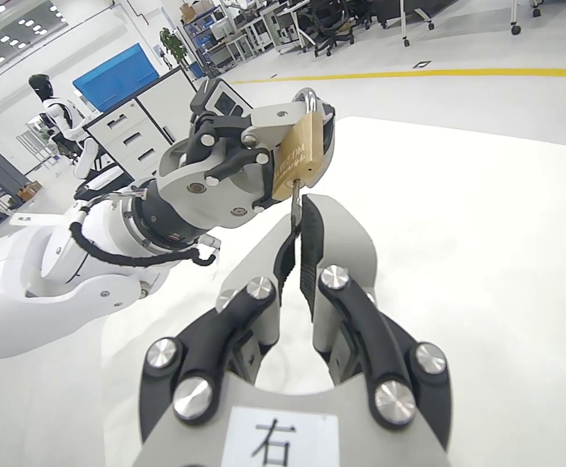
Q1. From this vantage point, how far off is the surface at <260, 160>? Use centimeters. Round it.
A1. It's roughly 17 cm from the lens.

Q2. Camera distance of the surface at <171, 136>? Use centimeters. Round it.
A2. About 165 cm from the camera.

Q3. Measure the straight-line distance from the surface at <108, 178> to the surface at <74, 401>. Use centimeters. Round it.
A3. About 175 cm, straight-line.

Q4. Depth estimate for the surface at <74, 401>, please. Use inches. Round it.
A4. It's roughly 49 in from the lens.

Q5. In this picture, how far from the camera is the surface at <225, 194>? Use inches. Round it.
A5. I'd say 7 in.

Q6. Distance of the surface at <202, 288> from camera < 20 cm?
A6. No

